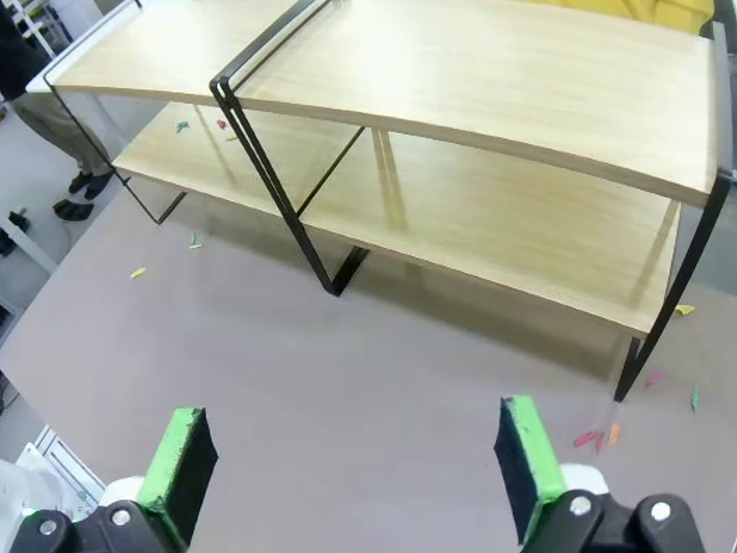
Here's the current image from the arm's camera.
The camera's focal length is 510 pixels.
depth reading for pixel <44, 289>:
86.8 cm
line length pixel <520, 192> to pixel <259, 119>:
40.4 cm
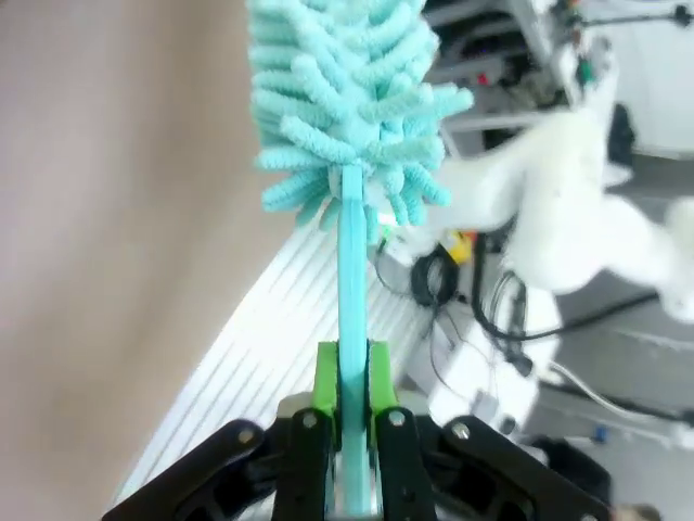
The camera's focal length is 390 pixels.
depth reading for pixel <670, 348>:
187.4 cm
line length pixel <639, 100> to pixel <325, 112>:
337.7 cm
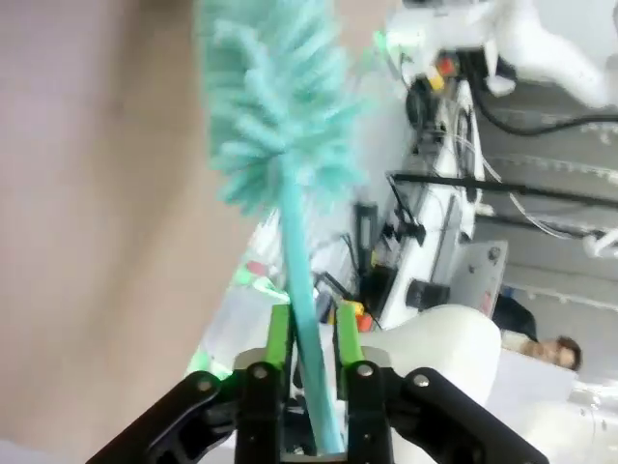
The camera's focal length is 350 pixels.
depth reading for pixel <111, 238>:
25.2 cm
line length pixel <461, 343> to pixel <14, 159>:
42.8 cm
